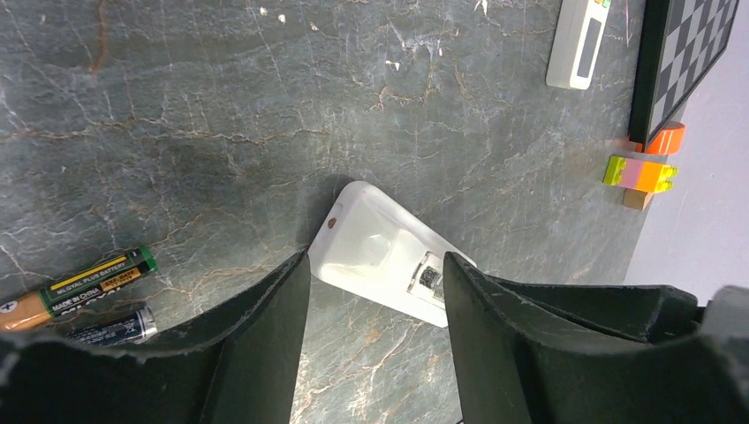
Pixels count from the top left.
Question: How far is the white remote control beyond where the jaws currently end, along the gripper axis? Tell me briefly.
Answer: Something like 17.5 centimetres.

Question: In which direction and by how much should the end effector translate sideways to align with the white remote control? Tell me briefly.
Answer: About 13.3 centimetres right, I think.

